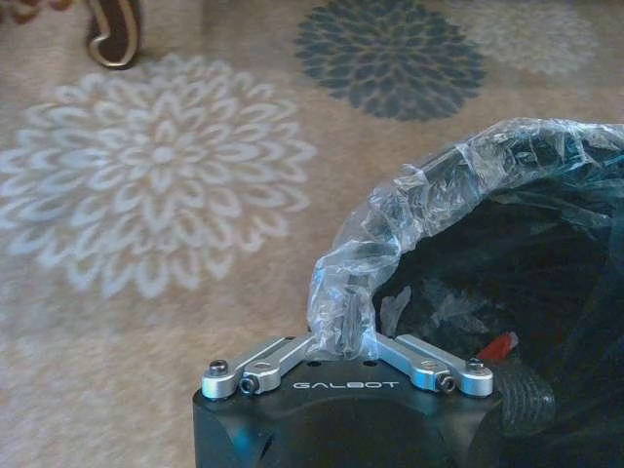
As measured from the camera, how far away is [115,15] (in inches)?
22.66

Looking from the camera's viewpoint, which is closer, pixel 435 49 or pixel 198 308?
pixel 198 308

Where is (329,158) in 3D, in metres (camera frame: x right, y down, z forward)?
(0.024, -0.128, 0.608)

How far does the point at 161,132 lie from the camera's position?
597 mm

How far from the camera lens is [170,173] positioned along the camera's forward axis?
1.850 feet

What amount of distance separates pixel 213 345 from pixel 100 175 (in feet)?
0.986

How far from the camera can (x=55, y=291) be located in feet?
1.525

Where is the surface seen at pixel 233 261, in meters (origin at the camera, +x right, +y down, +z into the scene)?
(-0.106, 0.030, 0.509)

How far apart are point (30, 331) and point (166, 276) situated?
0.521ft

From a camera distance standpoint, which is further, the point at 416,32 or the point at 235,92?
the point at 416,32

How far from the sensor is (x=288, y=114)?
0.643 metres

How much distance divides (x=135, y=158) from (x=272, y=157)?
0.669 ft

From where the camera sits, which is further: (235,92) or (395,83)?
(395,83)

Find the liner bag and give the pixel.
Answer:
(409, 209)

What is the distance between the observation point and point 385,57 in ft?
2.431

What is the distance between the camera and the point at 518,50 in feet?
2.622

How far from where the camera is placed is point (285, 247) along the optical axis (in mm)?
527

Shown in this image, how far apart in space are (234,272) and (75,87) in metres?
0.425
